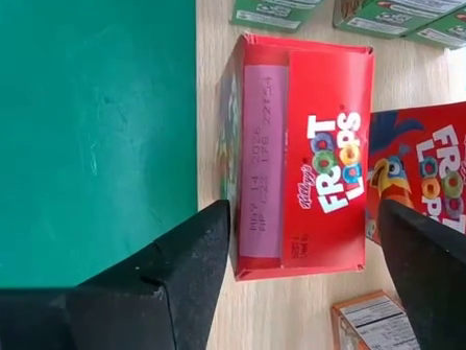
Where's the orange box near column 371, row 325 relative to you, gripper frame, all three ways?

45 mm to the right, then 112 mm down, then 66 mm forward.

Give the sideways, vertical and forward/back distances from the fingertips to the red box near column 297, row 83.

6 mm to the left, then 43 mm up, then 4 mm forward.

